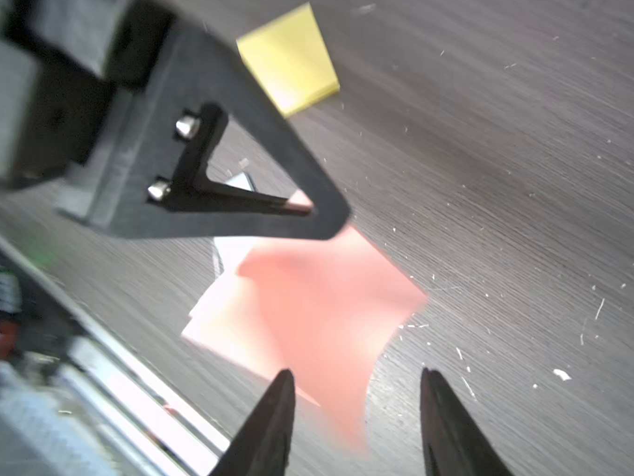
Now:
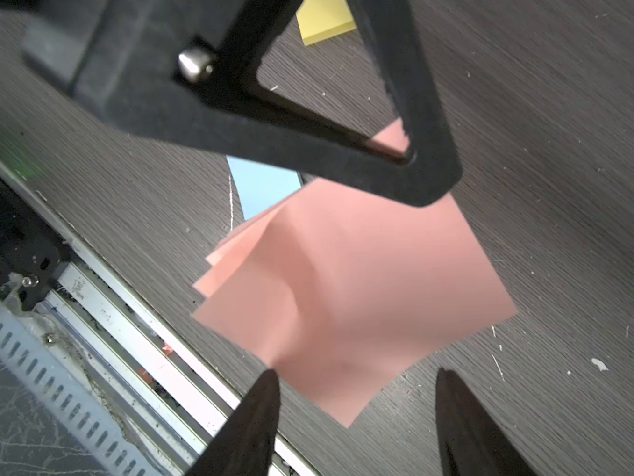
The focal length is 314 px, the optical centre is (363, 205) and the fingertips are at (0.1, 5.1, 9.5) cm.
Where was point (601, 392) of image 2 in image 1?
[569, 401]
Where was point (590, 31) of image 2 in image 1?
[503, 79]
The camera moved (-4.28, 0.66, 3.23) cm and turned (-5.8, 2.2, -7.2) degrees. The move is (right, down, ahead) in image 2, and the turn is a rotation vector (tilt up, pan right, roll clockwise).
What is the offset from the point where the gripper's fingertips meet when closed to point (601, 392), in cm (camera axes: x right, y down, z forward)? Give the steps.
Match in image 1: (569, 401)
Lens distortion: small
Corrected for the turn = (569, 401) rotated by (5.8, -2.2, 7.2) degrees = (519, 377)
Parallax in x = 519 − 601 = -82 px
Pixels from centre = 519 − 363 = 156 px
Depth = (focal length × move right − pixels from centre × move ahead) / parallax = (314 × (-4.28) − 156 × 3.23) / (-82) = (-1343.92 − 503.88) / (-82) = -1847.8 / (-82) = 22.5 cm
Right of the camera ≈ 17.2 cm
Down from the camera ≈ 12.5 cm
From the fingertips = (right, down, depth) − fingertips = (17.2, 12.5, 22.5) − (0.1, 5.1, 9.5) = (17.1, 7.4, 13.0) cm
Between the fingers? no
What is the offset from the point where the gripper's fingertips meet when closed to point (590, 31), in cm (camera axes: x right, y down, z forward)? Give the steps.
Match in image 1: (503, 79)
Lens distortion: small
Corrected for the turn = (503, 79) rotated by (5.8, -2.2, 7.2) degrees = (512, 62)
Parallax in x = 512 − 590 = -78 px
Pixels from centre = 512 − 363 = 149 px
Depth = (focal length × move right − pixels from centre × move ahead) / parallax = (314 × (-4.28) − 149 × 3.23) / (-78) = (-1343.92 − 481.27) / (-78) = -1825.19 / (-78) = 23.4 cm
Right of the camera ≈ 17.0 cm
Down from the camera ≈ -12.2 cm
From the fingertips = (right, down, depth) − fingertips = (17.0, -12.2, 23.4) − (0.1, 5.1, 9.5) = (16.9, -17.3, 13.9) cm
Between the fingers? no
